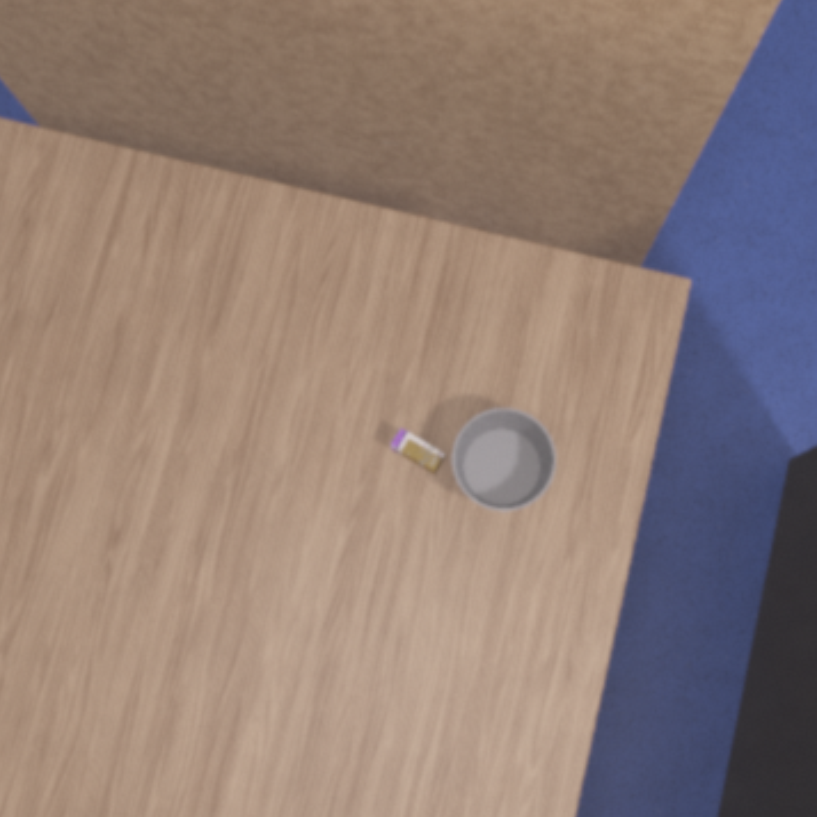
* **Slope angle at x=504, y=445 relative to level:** 1 degree
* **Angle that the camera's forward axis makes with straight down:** 11 degrees
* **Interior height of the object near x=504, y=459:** 53 mm
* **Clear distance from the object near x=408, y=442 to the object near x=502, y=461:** 12 mm
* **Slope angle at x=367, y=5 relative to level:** 90 degrees
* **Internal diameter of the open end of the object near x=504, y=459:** 99 mm
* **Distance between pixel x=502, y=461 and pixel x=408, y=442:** 103 mm
